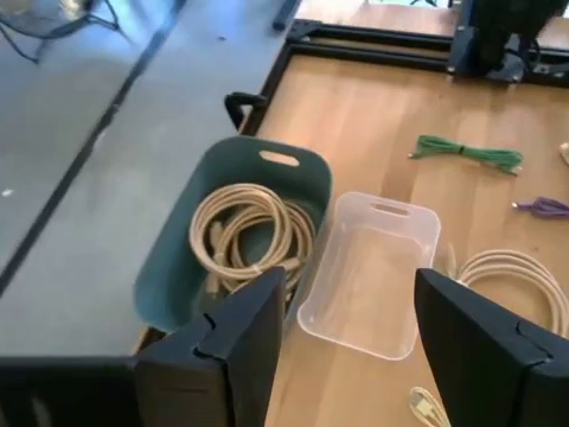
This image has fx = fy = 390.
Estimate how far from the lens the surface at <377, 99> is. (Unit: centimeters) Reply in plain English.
The surface at <377, 99> lies at roughly 69.1 cm from the camera.
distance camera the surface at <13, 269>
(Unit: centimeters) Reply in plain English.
Seen from the camera, the surface at <13, 269> lies at a depth of 173.7 cm.
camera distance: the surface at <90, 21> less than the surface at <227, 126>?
No
